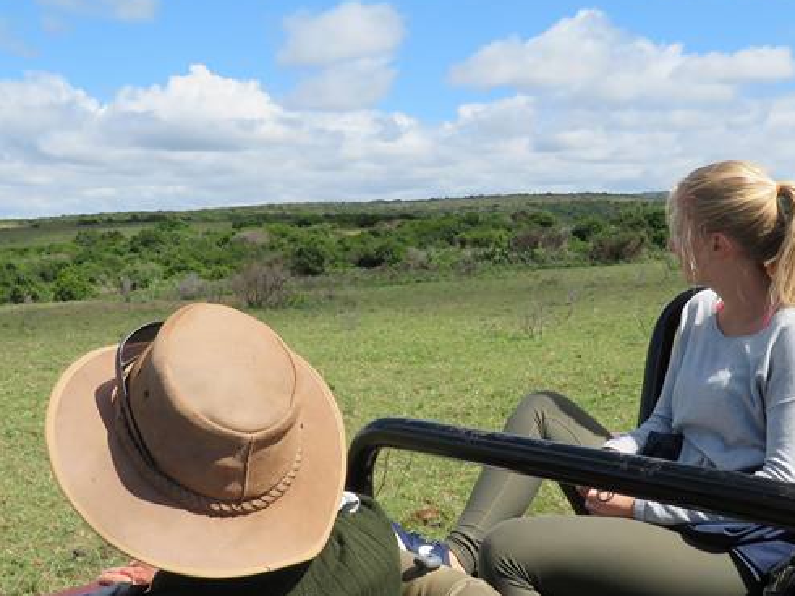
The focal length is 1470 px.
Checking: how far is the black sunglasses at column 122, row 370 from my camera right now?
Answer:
151.3 centimeters.
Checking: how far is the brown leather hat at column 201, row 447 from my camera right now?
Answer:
143.2 centimeters.
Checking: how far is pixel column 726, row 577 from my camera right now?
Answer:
206.8 centimeters.
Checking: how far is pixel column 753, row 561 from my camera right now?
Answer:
208.4 centimeters.
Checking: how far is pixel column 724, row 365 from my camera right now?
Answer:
242.2 centimeters.
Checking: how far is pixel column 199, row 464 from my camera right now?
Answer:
144.1 centimeters.
